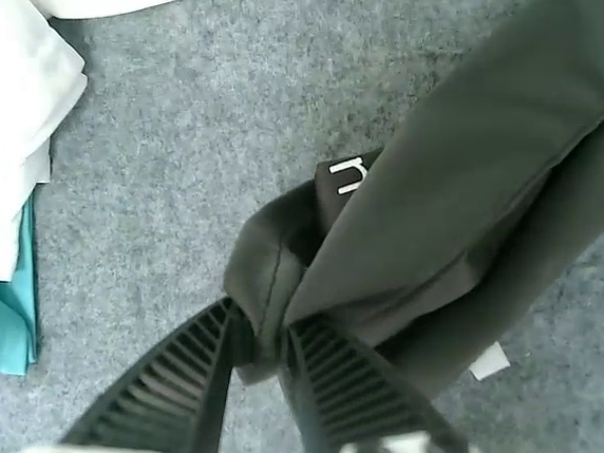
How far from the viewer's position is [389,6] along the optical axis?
21.7 cm

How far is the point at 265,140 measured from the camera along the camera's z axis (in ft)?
0.729

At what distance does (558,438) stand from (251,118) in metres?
0.210

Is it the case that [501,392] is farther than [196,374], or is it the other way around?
[501,392]

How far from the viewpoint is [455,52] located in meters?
0.218

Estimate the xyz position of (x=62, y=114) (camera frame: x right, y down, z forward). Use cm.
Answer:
(-10.5, -4.9, 20.7)

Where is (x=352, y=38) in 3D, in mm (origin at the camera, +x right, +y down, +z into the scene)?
(23, -86, 218)

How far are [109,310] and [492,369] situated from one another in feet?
0.607

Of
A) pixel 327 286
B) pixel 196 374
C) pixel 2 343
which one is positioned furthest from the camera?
pixel 2 343

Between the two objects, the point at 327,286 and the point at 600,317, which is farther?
the point at 600,317

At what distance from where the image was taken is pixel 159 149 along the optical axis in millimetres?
223

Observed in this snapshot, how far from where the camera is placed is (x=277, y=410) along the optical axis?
0.231 m

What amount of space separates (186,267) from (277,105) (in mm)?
88

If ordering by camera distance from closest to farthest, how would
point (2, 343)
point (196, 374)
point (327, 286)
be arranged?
point (196, 374), point (327, 286), point (2, 343)

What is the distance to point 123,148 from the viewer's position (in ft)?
0.733

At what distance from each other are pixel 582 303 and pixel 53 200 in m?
0.254

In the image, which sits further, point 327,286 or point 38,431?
point 38,431

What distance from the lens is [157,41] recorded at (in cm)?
22.0

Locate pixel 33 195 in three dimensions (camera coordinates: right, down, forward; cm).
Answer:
(-12.9, -1.5, 22.6)

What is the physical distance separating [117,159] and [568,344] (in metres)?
0.229

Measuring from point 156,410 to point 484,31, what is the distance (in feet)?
0.685

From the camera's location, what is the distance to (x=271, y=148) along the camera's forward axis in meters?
0.222

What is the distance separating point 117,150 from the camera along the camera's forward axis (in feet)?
0.733
